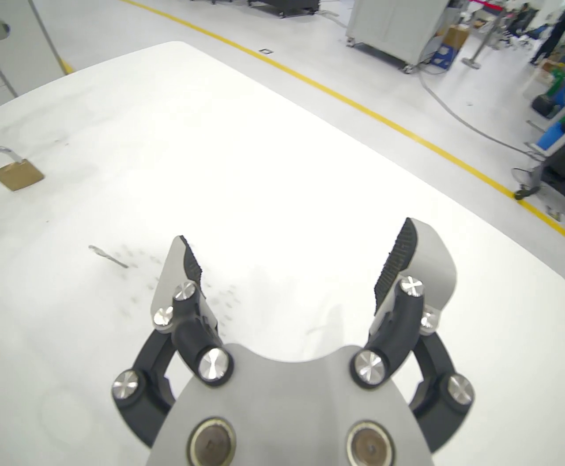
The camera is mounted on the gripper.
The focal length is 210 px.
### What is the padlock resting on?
The padlock is resting on the white table.

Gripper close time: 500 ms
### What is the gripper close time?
500 ms

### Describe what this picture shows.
A two-fingered gripper is held open over a white table with a padlock and a small thin metal object on it, in a workshop-like room with a yellow line on the floor.

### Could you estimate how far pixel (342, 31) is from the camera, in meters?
2.92 m

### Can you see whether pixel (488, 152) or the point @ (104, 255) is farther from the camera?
pixel (488, 152)

